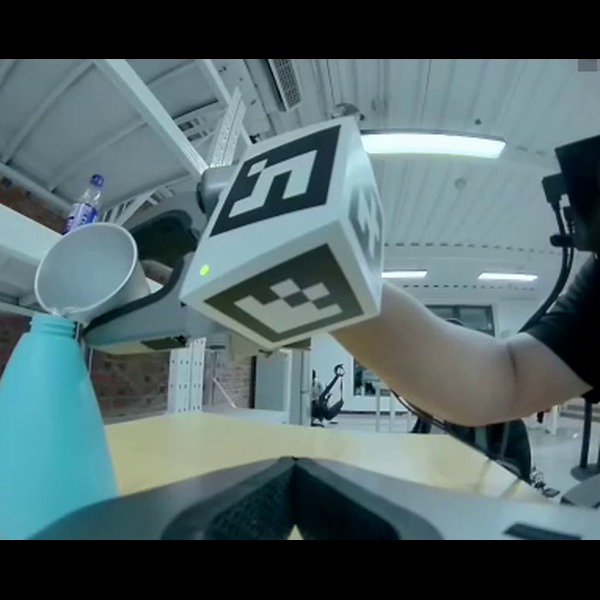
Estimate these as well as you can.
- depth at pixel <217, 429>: 402 millimeters.
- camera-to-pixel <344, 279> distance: 91 millimeters.
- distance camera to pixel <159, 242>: 182 millimeters.
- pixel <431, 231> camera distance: 3275 millimeters.
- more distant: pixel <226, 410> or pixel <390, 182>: Pixel <390, 182>.
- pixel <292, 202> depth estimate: 82 millimeters.
